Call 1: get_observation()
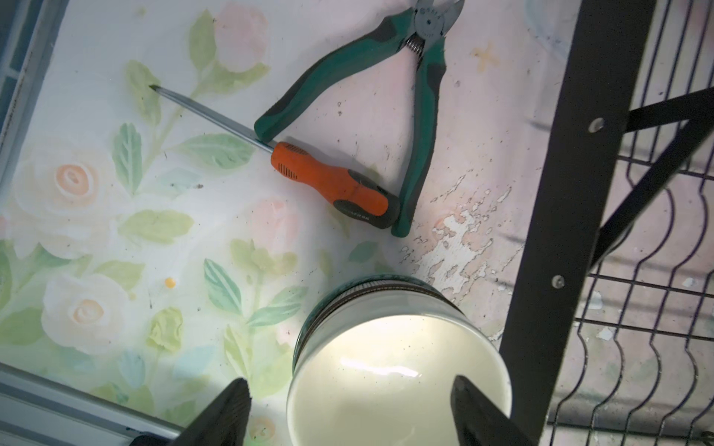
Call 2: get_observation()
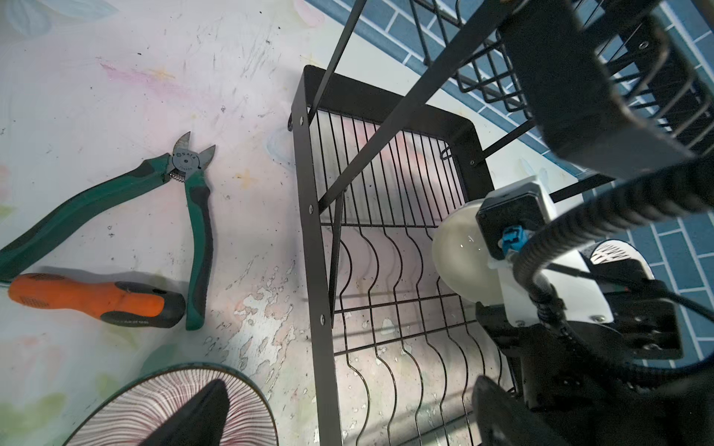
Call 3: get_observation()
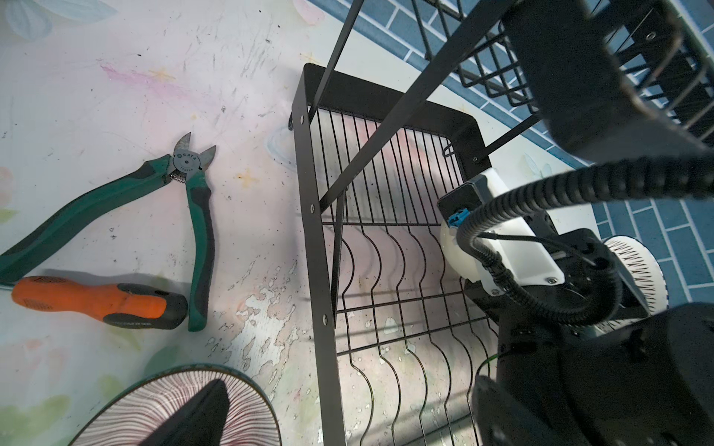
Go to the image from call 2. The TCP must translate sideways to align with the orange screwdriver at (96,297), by 7 inches to the left.
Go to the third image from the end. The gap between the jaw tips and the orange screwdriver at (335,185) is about 5 inches.
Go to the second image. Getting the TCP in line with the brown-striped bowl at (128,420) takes 5 inches to the left and 3 inches down.
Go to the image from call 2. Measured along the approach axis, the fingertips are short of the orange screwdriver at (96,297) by 3 inches.
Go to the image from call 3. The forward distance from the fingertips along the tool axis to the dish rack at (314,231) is 6 inches.
